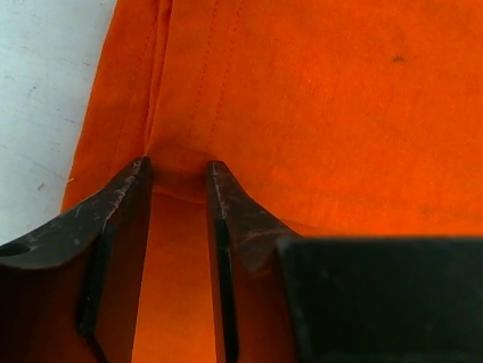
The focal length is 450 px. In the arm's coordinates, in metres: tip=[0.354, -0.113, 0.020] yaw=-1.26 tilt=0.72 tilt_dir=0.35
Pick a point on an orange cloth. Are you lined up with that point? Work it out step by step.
Orange cloth: at (342, 34)
Spot straight below the gripper: (176, 170)
Error right in the image ≈ 0.052 m
Error up in the image ≈ 0.044 m
Image right, in the arm's axes = (cos(yaw), sin(yaw)) = (cos(-1.26), sin(-1.26)) = (0.306, -0.952)
Image up, in the arm's axes = (-sin(yaw), cos(yaw)) = (0.952, 0.306)
Move = error right × image right + error up × image up = 0.052 × (0.306, -0.952) + 0.044 × (0.952, 0.306) = (0.058, -0.036) m
New position = tip + move = (0.354, -0.113) + (0.058, -0.036) = (0.412, -0.149) m
Length of the move = √(0.058² + (-0.036)²) = 0.068 m
Lined up (within 0.02 m)? 0.068 ≥ 0.02, so no
